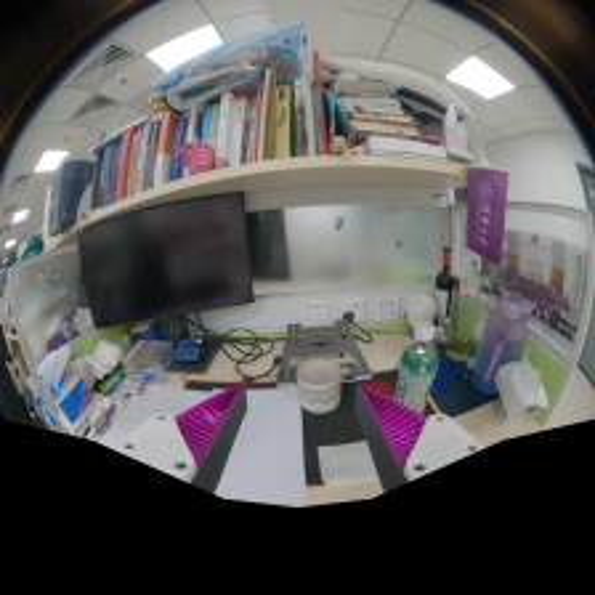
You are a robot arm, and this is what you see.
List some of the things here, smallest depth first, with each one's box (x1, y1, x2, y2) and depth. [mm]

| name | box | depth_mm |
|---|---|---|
| clear plastic bottle | [396, 321, 438, 414] | 276 |
| white paper sheet | [319, 441, 380, 486] | 295 |
| white paper sheet | [215, 385, 305, 505] | 309 |
| book | [228, 90, 247, 167] | 380 |
| book | [215, 93, 234, 165] | 380 |
| book | [154, 112, 175, 186] | 382 |
| pink cup | [181, 143, 215, 175] | 387 |
| book | [274, 85, 292, 159] | 422 |
| white paper sheet | [101, 385, 212, 446] | 458 |
| black computer monitor | [80, 194, 255, 327] | 581 |
| dark wine bottle | [436, 247, 454, 324] | 604 |

